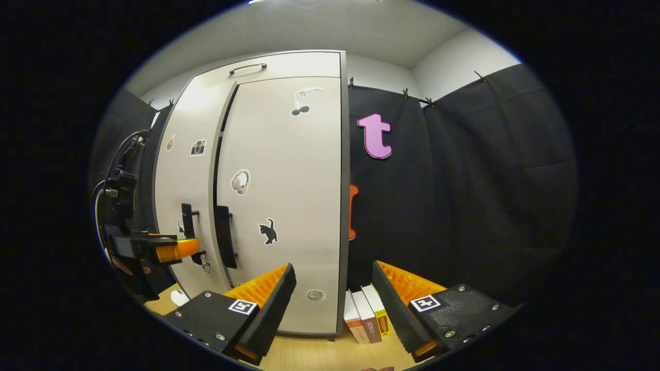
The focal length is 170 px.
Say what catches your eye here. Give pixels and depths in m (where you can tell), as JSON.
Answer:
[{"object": "wooden tabletop", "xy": [319, 353]}, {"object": "cabinet", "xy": [289, 180], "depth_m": 0.293}]

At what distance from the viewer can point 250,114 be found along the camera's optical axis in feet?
0.95

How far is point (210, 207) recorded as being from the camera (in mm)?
248

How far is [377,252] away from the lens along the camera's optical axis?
0.75 meters

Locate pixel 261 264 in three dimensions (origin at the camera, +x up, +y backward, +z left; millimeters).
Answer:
(-173, -283, 140)

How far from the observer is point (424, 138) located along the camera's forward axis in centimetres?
82.7

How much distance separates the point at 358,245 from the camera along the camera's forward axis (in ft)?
2.43

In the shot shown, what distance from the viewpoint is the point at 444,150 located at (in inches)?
30.19

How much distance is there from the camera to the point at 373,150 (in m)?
0.77

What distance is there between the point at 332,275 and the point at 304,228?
13.1 centimetres

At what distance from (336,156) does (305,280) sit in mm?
291

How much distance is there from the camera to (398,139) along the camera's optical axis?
80.4 cm

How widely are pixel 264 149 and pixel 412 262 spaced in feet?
3.02

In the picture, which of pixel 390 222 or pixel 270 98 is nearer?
pixel 270 98

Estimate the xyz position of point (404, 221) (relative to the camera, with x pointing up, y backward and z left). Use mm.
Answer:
(-183, -768, -377)

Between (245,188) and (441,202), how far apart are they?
0.93 metres

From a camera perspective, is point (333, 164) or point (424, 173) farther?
point (424, 173)
